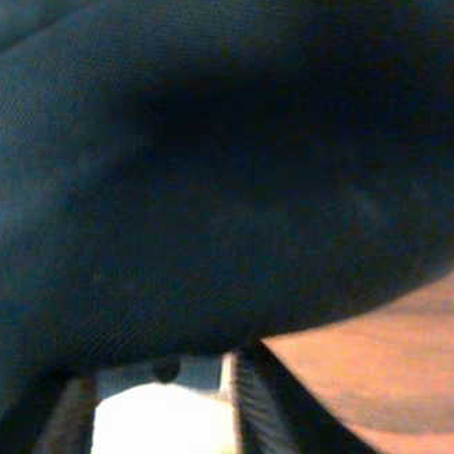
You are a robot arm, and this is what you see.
Q1. Say how the jaws should travel, in their own frame, to arrive at the black fabric at [91, 164]. Roughly is fine.
A1. Left: 17 mm, then up: 35 mm, then forward: 31 mm.

